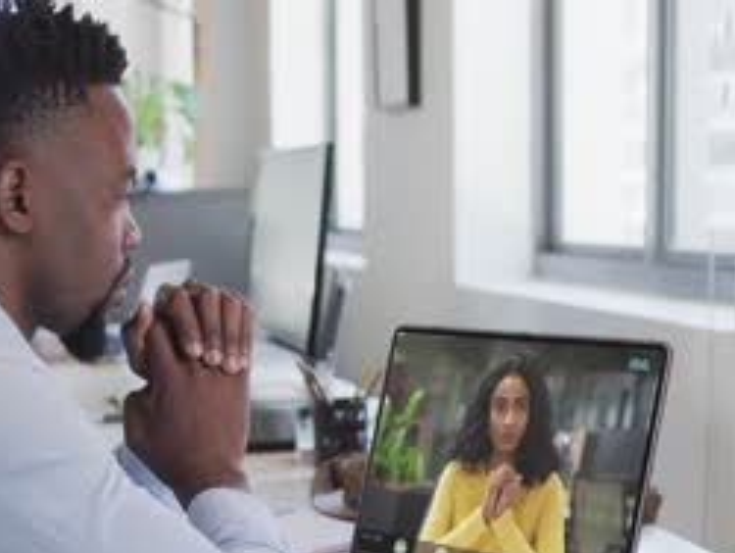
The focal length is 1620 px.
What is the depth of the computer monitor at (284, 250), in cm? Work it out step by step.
Edge pixels: (308, 145), (302, 355)
Real span: about 37.5 cm
Span in the image = sqrt((308 - 302)^2 + (355 - 145)^2) = 210 px
Depth = focal length * real span / span in the image = 1620 * 37.5 / 210 = 289.3 cm
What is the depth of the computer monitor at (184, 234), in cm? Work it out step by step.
Edge pixels: (135, 250), (251, 250)
Real span: about 25.5 cm
Span in the image = 251 - 135 = 116 px
Depth = focal length * real span / span in the image = 1620 * 25.5 / 116 = 356.1 cm
